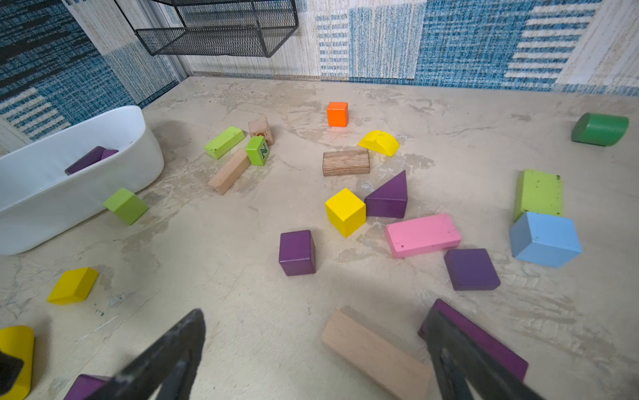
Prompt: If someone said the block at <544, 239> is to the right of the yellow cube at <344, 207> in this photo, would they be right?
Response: Yes

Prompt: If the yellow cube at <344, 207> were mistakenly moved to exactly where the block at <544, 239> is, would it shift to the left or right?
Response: Right

